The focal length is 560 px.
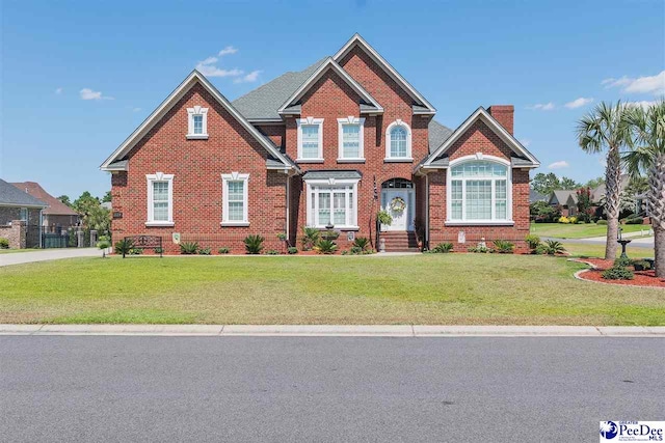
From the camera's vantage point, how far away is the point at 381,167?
28.8 m

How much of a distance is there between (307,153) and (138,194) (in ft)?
27.5

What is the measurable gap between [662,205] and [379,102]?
1570cm

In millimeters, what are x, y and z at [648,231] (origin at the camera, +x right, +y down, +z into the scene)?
(32105, 1054, 56625)

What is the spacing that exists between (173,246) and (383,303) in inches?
645

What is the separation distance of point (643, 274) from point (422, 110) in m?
14.6

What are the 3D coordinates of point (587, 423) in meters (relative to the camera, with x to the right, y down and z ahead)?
(2.38, 1.89, 5.21)

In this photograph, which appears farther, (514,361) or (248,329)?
(248,329)

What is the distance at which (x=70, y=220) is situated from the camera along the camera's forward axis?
69375 millimetres

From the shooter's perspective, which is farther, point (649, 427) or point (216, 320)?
point (216, 320)

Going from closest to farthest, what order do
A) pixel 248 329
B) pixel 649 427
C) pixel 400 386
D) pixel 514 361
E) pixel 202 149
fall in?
pixel 649 427, pixel 400 386, pixel 514 361, pixel 248 329, pixel 202 149

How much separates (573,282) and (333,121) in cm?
1571

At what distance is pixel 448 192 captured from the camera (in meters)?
26.3

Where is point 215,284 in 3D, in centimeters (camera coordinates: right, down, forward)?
(-307, 167, 1468)

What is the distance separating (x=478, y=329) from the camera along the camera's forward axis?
9.51 m

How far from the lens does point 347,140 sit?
2811cm

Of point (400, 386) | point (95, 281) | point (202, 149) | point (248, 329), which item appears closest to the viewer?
point (400, 386)

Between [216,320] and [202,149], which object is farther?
[202,149]

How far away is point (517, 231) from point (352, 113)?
9794 millimetres

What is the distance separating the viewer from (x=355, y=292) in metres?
13.6

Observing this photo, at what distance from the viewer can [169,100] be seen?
25438 millimetres

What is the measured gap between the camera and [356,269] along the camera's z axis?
729 inches

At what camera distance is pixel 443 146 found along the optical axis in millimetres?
25828
